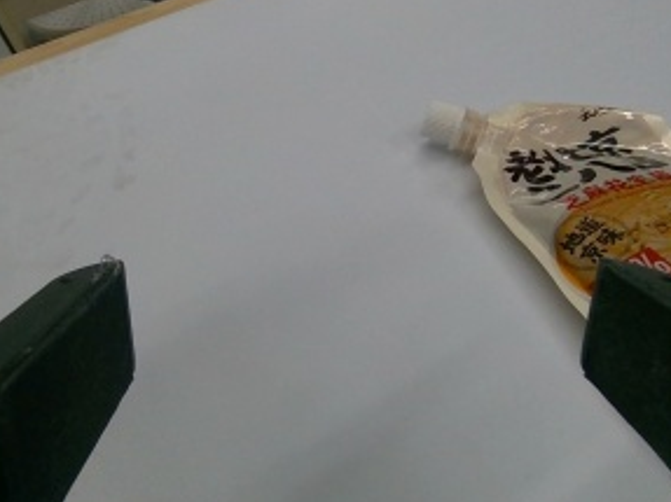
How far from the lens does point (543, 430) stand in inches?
6.17

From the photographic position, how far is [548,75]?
280mm

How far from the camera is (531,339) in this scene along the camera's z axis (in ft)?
0.582

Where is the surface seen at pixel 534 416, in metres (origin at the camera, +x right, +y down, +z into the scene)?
(0.061, 0.051, 0.160)

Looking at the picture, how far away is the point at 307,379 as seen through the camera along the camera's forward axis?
175mm

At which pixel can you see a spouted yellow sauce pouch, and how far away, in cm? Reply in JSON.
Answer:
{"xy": [625, 201], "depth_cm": 19.2}

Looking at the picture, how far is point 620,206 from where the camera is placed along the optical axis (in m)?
0.190

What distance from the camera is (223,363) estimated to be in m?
0.182

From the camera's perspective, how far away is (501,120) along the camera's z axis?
0.242 metres

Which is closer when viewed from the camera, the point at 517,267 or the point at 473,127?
the point at 517,267

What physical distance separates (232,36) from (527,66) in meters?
0.197

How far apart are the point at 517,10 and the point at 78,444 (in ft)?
1.163

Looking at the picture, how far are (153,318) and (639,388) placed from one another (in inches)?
6.53

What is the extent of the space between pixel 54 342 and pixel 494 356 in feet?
0.468

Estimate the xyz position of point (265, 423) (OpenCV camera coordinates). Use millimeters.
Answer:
(-23, 57, 165)

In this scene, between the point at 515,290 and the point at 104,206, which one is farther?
the point at 104,206

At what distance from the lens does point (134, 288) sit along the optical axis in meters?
0.209

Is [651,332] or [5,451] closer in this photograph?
[5,451]
